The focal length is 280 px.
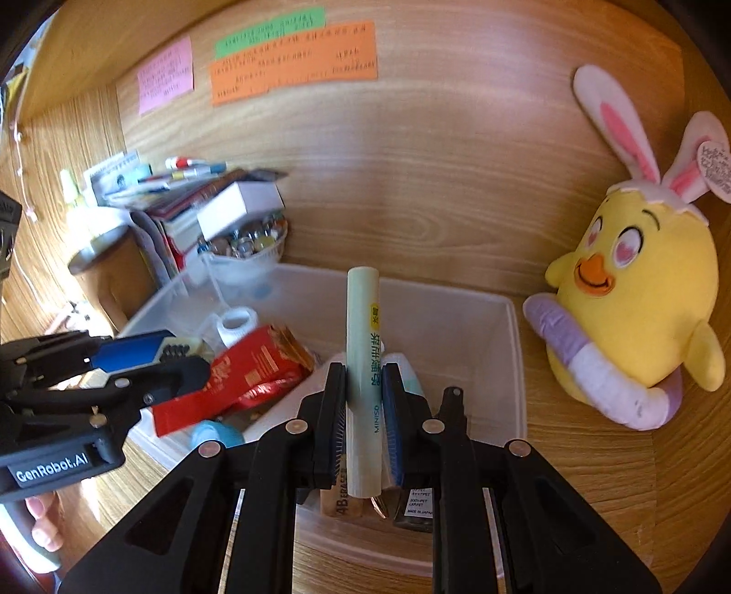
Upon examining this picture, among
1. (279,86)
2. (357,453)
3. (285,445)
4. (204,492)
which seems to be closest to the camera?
(204,492)

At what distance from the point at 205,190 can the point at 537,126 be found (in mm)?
320

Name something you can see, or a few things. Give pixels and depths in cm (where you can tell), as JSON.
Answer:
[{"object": "pale green tube", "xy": [362, 347], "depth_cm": 12.2}, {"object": "sticky notes", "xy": [293, 60]}]

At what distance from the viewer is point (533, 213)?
0.736ft

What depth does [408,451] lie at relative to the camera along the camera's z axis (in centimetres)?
7.0

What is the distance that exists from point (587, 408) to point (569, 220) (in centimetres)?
17.5

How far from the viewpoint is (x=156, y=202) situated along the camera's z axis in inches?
8.67

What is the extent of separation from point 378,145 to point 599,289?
0.732 ft

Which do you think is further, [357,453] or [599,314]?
[599,314]

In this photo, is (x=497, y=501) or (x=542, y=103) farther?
(x=542, y=103)

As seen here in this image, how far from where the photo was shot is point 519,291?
0.280 m

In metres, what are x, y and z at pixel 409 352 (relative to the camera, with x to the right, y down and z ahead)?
(0.039, 0.039, 0.218)

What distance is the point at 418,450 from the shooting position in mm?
71

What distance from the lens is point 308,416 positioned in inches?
3.41

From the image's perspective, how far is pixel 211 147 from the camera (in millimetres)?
289

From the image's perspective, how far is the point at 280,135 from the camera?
0.258 m

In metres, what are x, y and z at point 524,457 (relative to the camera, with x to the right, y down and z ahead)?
(0.045, 0.043, 0.059)

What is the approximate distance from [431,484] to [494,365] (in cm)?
12.5
